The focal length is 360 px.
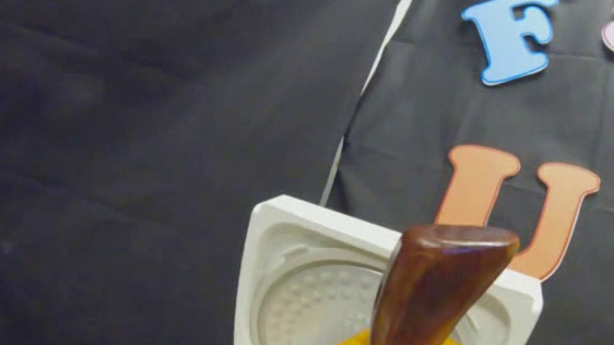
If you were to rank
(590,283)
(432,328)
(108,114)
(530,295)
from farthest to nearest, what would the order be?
1. (108,114)
2. (590,283)
3. (530,295)
4. (432,328)

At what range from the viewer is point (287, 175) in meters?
0.89

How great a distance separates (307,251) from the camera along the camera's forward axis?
0.25 metres

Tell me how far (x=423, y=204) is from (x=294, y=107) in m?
0.42

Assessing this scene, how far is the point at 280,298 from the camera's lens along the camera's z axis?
26.5 cm

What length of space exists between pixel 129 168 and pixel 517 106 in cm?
94.1

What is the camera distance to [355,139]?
0.91m

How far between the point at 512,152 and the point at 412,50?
479 mm

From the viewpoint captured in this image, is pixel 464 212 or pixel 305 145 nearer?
pixel 464 212

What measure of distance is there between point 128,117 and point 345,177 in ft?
2.01

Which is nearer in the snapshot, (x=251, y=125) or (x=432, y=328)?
(x=432, y=328)

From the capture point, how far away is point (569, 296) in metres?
0.43

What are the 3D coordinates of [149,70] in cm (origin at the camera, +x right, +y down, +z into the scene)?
(-43.9, -30.7, 84.1)

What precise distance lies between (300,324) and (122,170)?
0.76m

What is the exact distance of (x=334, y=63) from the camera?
36.16 inches

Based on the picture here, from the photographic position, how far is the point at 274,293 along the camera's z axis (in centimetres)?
26.5

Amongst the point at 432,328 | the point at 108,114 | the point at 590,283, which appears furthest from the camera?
the point at 108,114

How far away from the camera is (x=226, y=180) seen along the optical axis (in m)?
0.81

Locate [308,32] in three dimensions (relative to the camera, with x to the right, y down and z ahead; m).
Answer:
(-0.014, -0.419, 0.864)

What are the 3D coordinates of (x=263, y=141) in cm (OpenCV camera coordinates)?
(-10.7, -8.5, 84.4)

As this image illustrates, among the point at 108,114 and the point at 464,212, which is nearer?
the point at 464,212

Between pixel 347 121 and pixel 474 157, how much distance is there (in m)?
0.40

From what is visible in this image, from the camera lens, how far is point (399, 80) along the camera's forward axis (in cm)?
89.4
